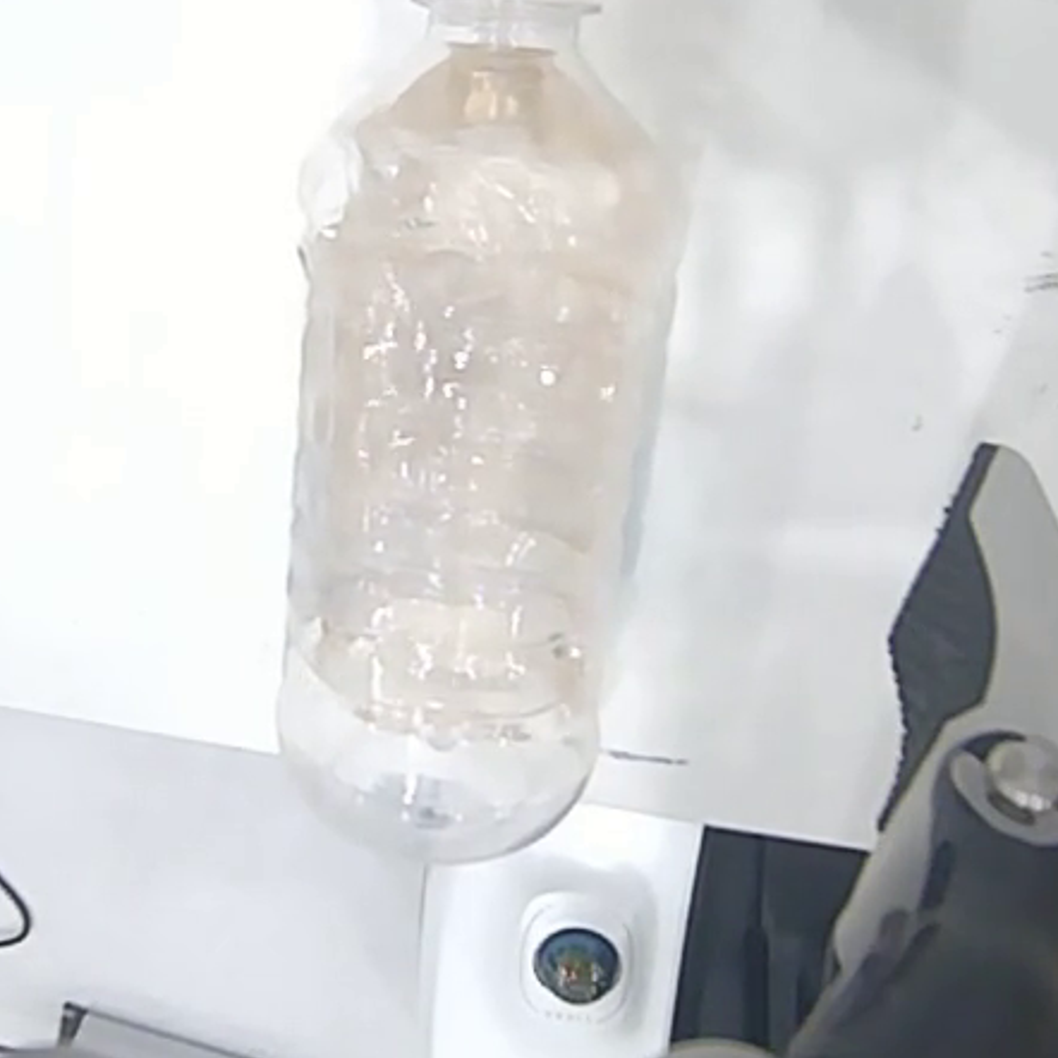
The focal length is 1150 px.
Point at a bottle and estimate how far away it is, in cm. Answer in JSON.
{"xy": [494, 226], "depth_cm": 18.1}
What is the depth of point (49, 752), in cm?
113.0
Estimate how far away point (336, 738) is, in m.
0.219
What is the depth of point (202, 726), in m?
0.297
